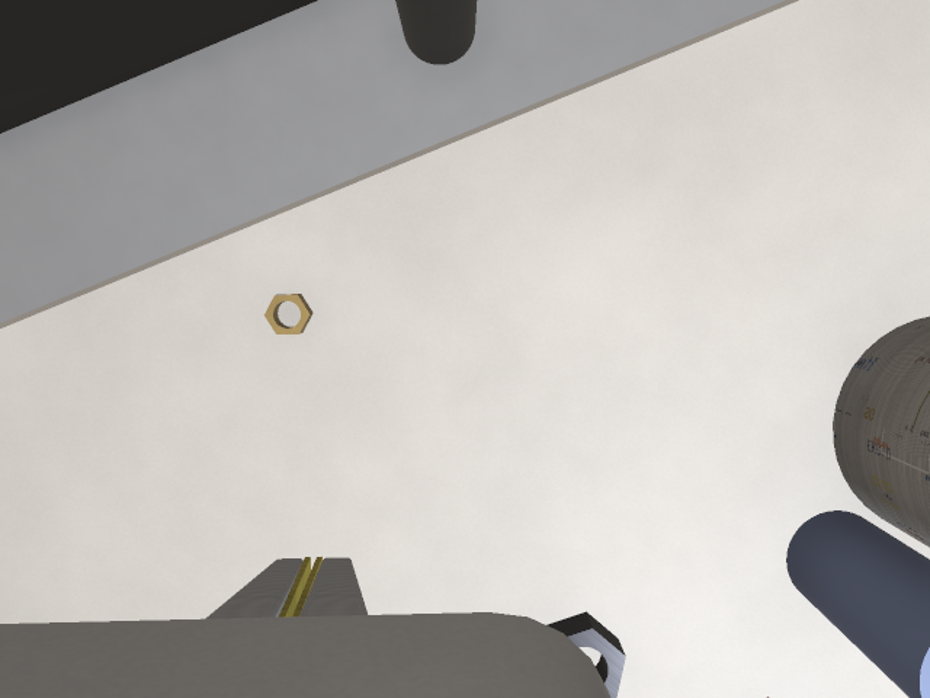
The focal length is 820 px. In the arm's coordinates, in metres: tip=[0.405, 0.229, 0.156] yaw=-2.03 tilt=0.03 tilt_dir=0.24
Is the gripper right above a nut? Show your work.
Nut: at (273, 314)
Where the gripper would land: (385, 433)
Gap right in the picture ~ -0.035 m
Gap up in the picture ~ 0.041 m
Picture right, in the arm's axes = (cos(yaw), sin(yaw)) = (cos(-2.03), sin(-2.03)) = (-0.443, -0.896)
Picture up, in the arm's axes = (-sin(yaw), cos(yaw)) = (0.896, -0.443)
Move = gap right * picture right + gap up * picture up = -0.035 * (-0.443, -0.896) + 0.041 * (0.896, -0.443) = (0.052, 0.013) m
New position = tip + move = (0.405, 0.229) + (0.052, 0.013) = (0.457, 0.242) m
Length of the move = sqrt(0.052**2 + 0.013**2) = 0.054 m
Lined up (within 0.02 m)? 0.054 >= 0.02, so no
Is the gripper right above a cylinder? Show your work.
Cylinder: at (868, 592)
Where the gripper would land: (385, 433)
Gap right in the picture ~ 0.139 m
Gap up in the picture ~ -0.036 m
Picture right, in the arm's axes = (cos(yaw), sin(yaw)) = (cos(-2.03), sin(-2.03)) = (-0.443, -0.896)
Picture up, in the arm's axes = (-sin(yaw), cos(yaw)) = (0.896, -0.443)
Move = gap right * picture right + gap up * picture up = 0.139 * (-0.443, -0.896) + (-0.036) * (0.896, -0.443) = (-0.094, -0.109) m
New position = tip + move = (0.405, 0.229) + (-0.094, -0.109) = (0.311, 0.120) m
Length of the move = sqrt((-0.094)**2 + (-0.109)**2) = 0.144 m
Lined up (within 0.02 m)? 0.144 >= 0.02, so no
